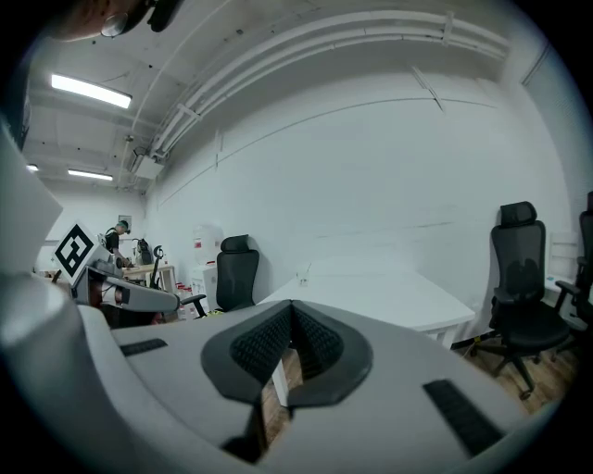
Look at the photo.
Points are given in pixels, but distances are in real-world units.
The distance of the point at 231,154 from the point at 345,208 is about 1.5 m.
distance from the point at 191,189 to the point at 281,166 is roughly 1.7 m
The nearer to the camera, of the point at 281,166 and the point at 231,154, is the point at 281,166.
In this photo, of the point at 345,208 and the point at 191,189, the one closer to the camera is the point at 345,208.
